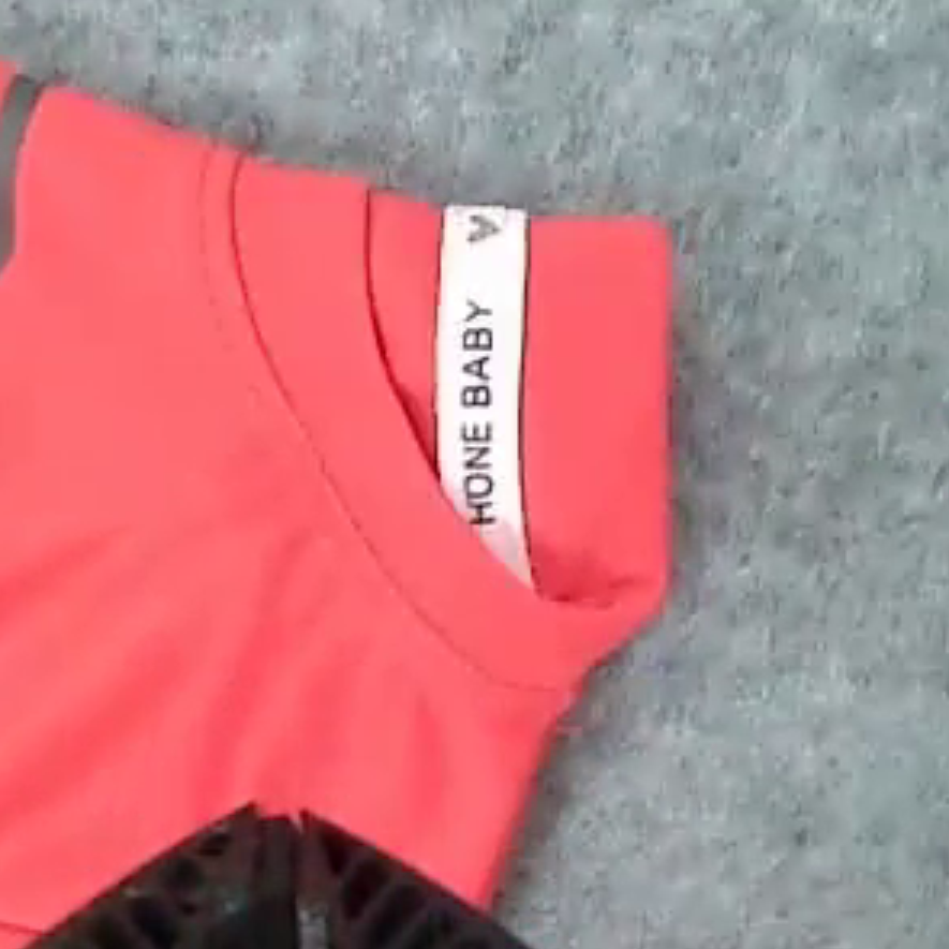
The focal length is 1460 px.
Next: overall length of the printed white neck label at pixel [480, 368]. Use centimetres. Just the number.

4.4

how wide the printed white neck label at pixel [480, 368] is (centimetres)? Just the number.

1.1

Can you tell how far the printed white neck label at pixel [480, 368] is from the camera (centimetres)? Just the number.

19.3

